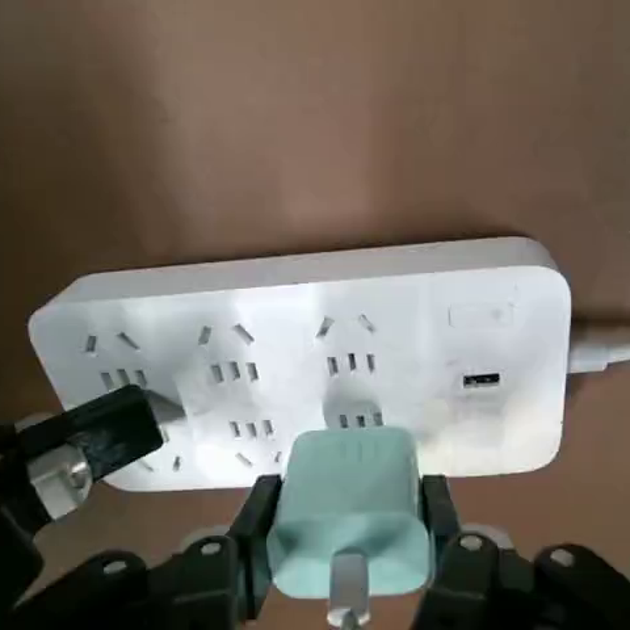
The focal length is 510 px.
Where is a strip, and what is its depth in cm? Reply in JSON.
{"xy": [303, 328], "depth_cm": 16.8}
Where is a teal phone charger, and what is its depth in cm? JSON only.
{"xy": [348, 503], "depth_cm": 13.0}
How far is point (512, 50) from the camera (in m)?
0.154
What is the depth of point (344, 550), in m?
0.128
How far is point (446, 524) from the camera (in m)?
0.117
